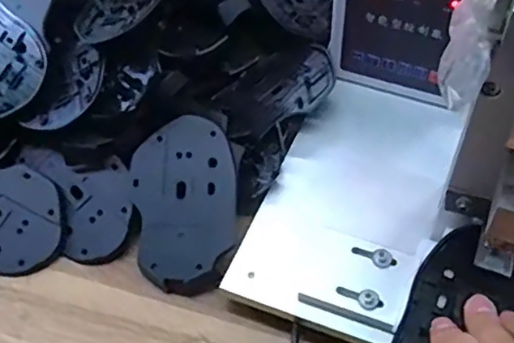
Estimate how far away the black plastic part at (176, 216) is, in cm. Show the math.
Edge pixels: (177, 117), (193, 295)
Actual size ≈ 12.0 cm
Size in pixels = √((193 - 177)² + (295 - 117)²) = 179 px
Focal length ≈ 600 px
Depth = focal length · actual size / size in pixels = 600 · 12.0 / 179 = 40.2 cm
